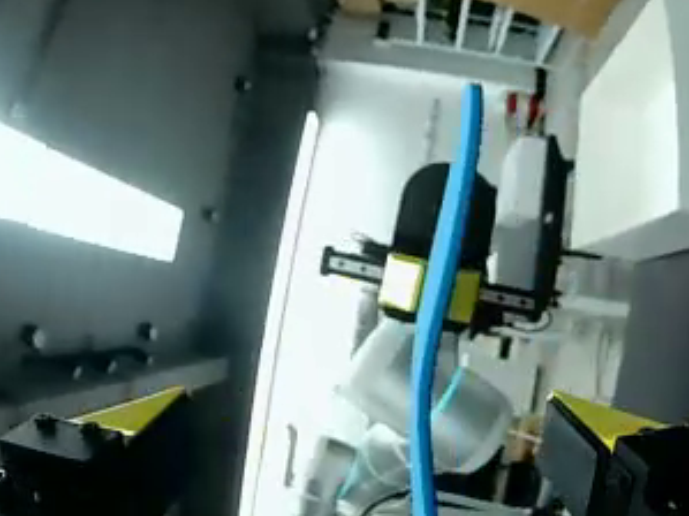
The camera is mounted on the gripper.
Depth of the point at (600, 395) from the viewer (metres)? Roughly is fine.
2.44 m.
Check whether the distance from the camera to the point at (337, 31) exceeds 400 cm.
Yes.
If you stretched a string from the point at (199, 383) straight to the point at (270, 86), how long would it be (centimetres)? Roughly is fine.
322 cm.
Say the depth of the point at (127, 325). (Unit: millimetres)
3672 mm.
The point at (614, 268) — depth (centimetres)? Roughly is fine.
233 cm.
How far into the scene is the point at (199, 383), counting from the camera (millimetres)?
4417 mm.
